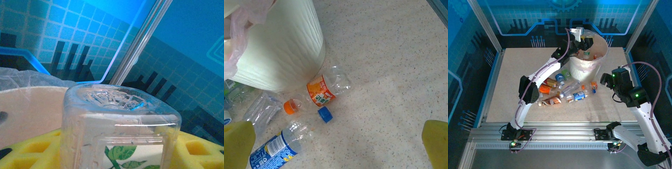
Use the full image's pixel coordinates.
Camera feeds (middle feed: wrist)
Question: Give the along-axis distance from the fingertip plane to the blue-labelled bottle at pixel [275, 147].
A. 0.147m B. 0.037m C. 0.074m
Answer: A.

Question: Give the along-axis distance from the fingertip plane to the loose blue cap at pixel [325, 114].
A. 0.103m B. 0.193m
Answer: B.

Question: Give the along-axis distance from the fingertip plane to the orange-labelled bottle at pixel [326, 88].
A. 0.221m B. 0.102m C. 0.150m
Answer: A.

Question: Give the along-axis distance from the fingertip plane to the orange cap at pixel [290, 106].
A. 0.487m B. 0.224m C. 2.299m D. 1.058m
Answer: B.

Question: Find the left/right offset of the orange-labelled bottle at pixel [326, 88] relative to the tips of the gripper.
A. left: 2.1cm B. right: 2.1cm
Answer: A.

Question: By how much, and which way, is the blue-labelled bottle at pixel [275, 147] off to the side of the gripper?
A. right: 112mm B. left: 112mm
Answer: B.

